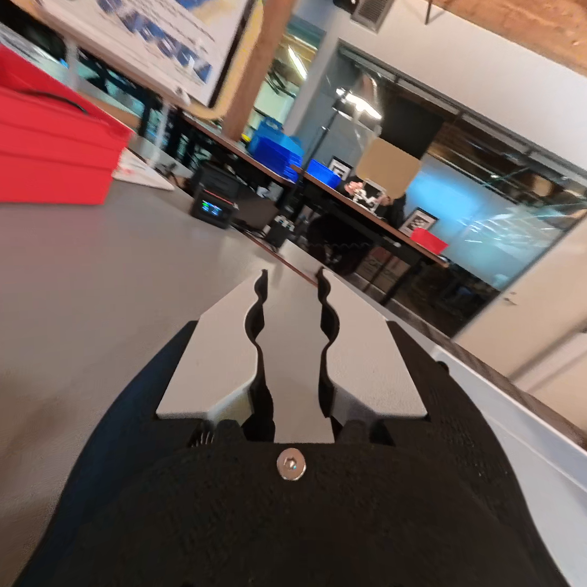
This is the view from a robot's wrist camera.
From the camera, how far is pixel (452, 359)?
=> 24.6 centimetres
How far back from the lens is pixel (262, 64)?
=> 241.3 centimetres
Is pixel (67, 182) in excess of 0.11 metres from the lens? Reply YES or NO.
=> YES
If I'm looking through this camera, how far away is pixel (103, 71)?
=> 213.4 centimetres
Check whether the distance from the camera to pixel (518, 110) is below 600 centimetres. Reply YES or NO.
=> YES
